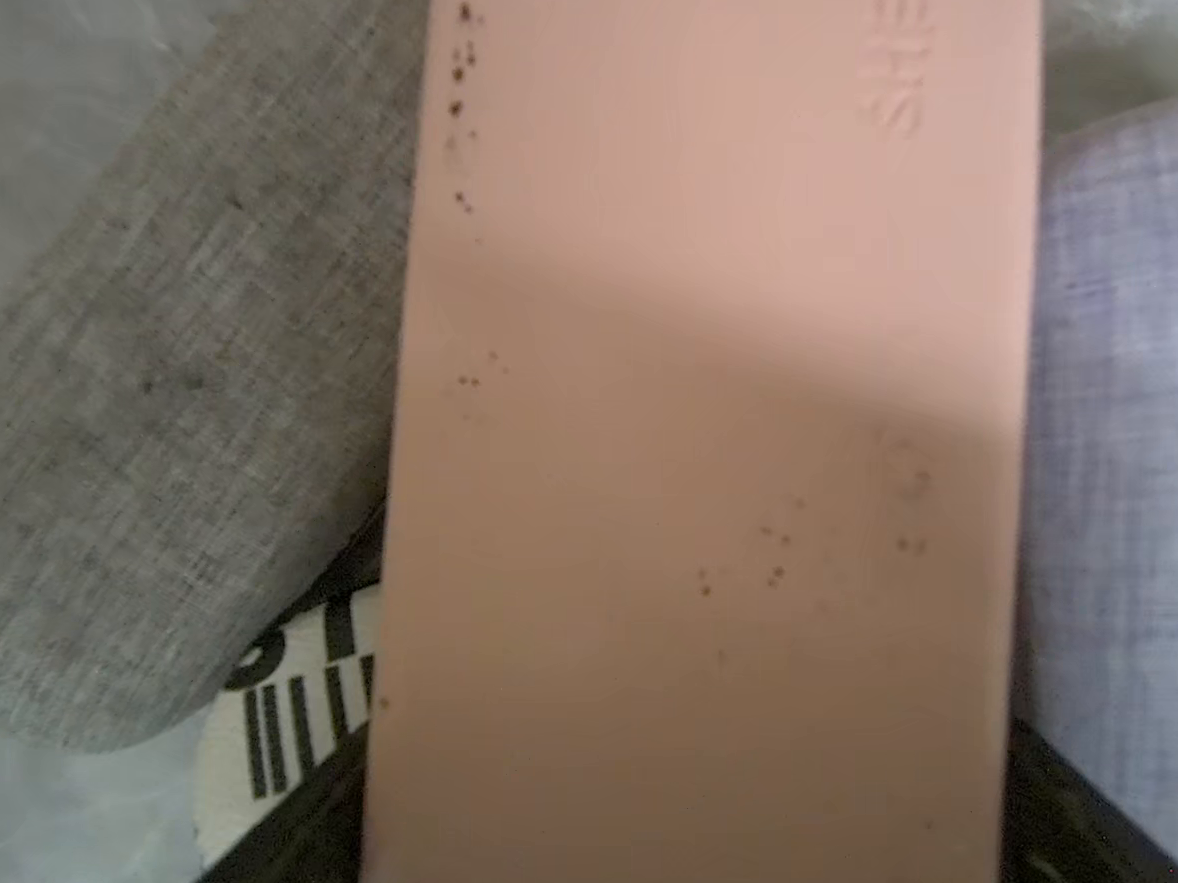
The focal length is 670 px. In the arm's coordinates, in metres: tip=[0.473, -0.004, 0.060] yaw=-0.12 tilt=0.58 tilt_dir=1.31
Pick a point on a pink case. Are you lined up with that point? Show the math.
Pink case: at (723, 311)
Going straight down, the gripper lands at: (691, 763)
Error right in the picture: about 0.000 m
Error up in the picture: about 0.054 m
Picture right, in the arm's axes = (cos(yaw), sin(yaw)) = (cos(-0.12), sin(-0.12)) = (0.993, -0.120)
Picture up, in the arm's axes = (-sin(yaw), cos(yaw)) = (0.120, 0.993)
Move = error right * picture right + error up * picture up = 0.000 * (0.993, -0.120) + 0.054 * (0.120, 0.993) = (0.006, 0.054) m
Target = tip + move = (0.473, -0.004) + (0.006, 0.054) = (0.479, 0.050) m
Length of the move = sqrt(0.006^2 + 0.054^2) = 0.054 m
Lined up (within 0.02 m)? 0.054 >= 0.02, so no
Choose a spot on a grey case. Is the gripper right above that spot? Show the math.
Grey case: at (130, 435)
Going straight down, the gripper lands at: (691, 763)
Error right in the picture: about -0.084 m
Error up in the picture: about 0.044 m
Picture right, in the arm's axes = (cos(yaw), sin(yaw)) = (cos(-0.12), sin(-0.12)) = (0.993, -0.120)
Picture up, in the arm's axes = (-sin(yaw), cos(yaw)) = (0.120, 0.993)
Move = error right * picture right + error up * picture up = -0.084 * (0.993, -0.120) + 0.044 * (0.120, 0.993) = (-0.078, 0.054) m
Target = tip + move = (0.473, -0.004) + (-0.078, 0.054) = (0.395, 0.050) m
Length of the move = sqrt((-0.078)^2 + 0.054^2) = 0.095 m
Lined up (within 0.02 m)? 0.095 >= 0.02, so no
